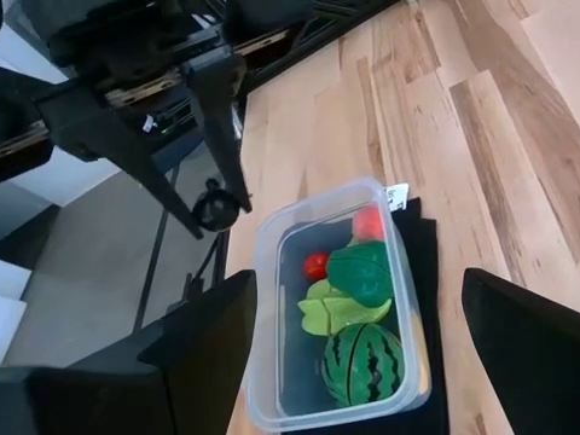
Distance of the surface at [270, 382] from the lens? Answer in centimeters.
about 28cm
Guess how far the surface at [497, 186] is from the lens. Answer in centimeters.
about 32cm
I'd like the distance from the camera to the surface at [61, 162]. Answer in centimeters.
about 317cm
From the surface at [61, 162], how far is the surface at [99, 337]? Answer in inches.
about 63in
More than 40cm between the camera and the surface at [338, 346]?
no
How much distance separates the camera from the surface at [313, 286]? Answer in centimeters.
about 34cm
